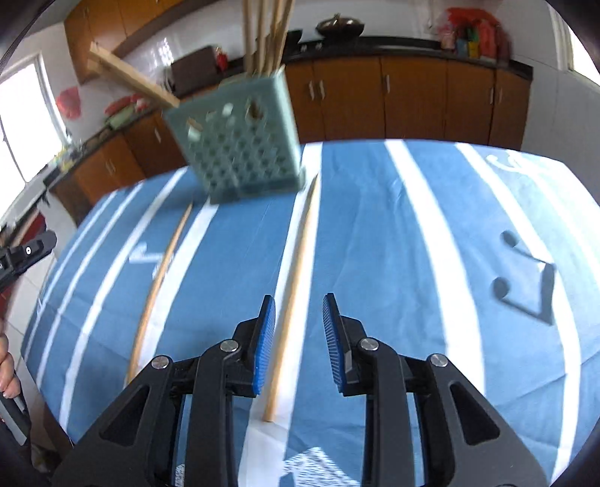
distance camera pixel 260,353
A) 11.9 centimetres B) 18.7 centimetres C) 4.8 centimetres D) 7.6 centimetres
D

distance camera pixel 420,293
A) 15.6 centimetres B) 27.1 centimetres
A

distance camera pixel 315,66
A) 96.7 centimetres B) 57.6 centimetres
A

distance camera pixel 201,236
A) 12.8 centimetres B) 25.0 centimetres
B

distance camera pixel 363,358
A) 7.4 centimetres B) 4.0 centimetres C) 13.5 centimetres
A

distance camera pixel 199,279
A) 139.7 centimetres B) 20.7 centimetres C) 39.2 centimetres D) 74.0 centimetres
B

